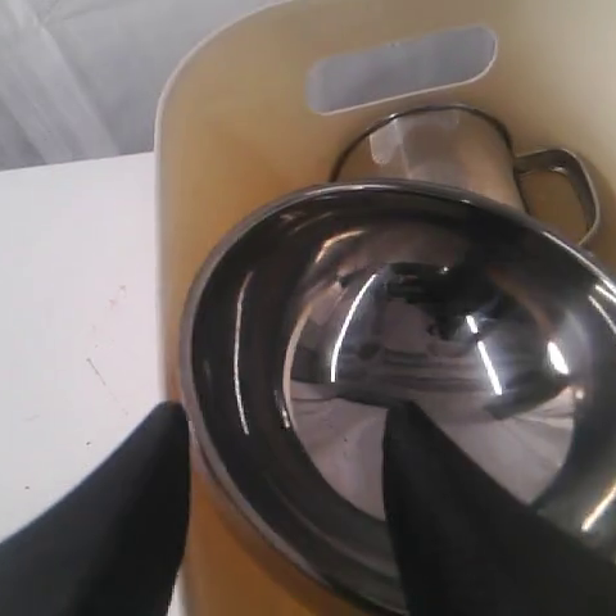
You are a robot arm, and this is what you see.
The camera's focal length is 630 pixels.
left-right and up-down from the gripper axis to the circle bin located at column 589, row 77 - Right: 11.6 cm and up: 5.9 cm
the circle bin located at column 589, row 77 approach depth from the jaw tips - 15.2 cm
